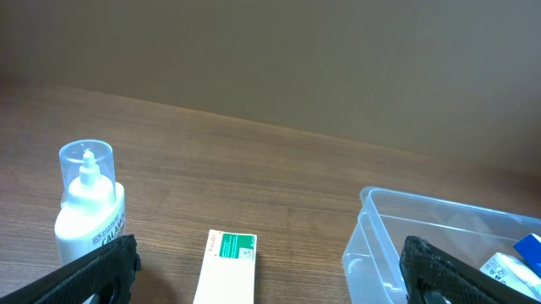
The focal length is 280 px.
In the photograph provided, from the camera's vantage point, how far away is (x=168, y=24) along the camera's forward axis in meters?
0.495

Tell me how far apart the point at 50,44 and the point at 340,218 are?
60.1 centimetres

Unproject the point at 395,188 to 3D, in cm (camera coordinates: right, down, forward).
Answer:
(22.8, 6.7, 50.5)

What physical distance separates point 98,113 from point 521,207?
85.0cm

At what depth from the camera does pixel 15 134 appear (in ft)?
1.263

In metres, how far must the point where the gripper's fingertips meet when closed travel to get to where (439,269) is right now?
0.051

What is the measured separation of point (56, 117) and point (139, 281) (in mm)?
353

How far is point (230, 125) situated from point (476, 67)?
0.518m

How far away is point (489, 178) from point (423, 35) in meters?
0.393

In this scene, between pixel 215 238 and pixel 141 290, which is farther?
pixel 215 238

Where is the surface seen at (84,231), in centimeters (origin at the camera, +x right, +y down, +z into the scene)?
(-12.5, 5.3, 18.1)

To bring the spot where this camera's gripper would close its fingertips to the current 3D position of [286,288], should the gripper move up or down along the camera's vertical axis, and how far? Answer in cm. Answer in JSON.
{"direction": "down", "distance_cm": 10.4}

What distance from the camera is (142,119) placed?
0.507 metres

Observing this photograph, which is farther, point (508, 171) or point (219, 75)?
point (508, 171)

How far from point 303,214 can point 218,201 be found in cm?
11.9

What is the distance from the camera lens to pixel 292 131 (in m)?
0.614

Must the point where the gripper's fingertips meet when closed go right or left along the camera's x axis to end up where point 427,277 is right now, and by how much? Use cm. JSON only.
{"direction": "right", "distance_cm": 4.7}

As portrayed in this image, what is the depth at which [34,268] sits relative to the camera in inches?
9.30

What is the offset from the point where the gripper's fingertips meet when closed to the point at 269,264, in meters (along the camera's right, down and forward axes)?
(-0.002, 0.088, 0.202)

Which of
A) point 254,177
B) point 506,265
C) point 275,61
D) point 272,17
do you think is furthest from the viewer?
point 275,61

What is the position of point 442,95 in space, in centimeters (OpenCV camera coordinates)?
(36.7, -12.4, 58.5)

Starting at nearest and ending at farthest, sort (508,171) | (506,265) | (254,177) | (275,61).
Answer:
(506,265) < (254,177) < (275,61) < (508,171)

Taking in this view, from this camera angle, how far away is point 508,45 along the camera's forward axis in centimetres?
53.3

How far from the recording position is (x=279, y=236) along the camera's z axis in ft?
1.104

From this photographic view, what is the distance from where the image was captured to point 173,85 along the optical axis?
0.556 m

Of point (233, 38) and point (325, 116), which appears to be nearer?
point (233, 38)

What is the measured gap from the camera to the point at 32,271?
0.769 ft
